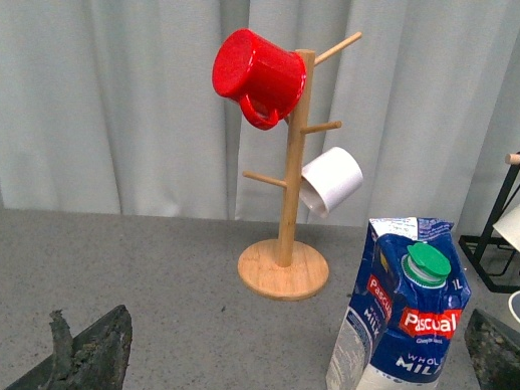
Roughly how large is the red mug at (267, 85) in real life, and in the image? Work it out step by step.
Physical size: about 9.3 cm
Edges: (215, 59), (298, 101)
Size in the image = sqrt((298 - 215)^2 + (101 - 59)^2) = 93 px
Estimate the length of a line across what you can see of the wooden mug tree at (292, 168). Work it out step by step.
Physical size: about 29.7 cm
Edges: (275, 299), (309, 50)
Size in the image = sqrt((309 - 275)^2 + (299 - 50)^2) = 251 px
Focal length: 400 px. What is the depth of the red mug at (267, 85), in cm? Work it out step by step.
Depth = focal length * physical size / size in the image = 400 * 9.3 / 93 = 40.0 cm
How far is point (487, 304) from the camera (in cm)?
55.8
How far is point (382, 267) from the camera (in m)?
0.299
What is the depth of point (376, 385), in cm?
31.5
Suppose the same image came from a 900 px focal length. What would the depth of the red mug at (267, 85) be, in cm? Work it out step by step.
Depth = focal length * physical size / size in the image = 900 * 9.3 / 93 = 90.0 cm
